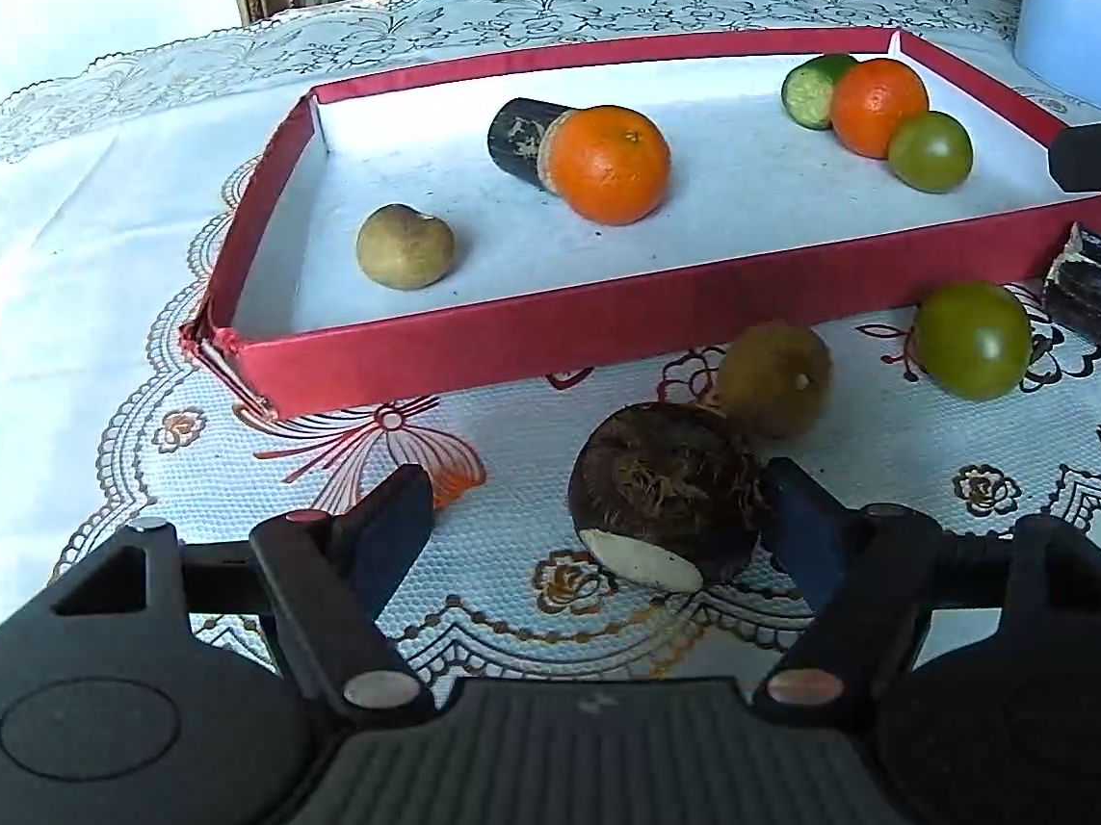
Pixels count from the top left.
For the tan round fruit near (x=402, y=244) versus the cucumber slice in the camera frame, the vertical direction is down.
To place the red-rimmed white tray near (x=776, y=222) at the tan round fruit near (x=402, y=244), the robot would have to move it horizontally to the left in the image.
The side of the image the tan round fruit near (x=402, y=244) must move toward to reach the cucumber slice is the right.
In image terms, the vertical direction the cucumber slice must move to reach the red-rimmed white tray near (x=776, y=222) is down.
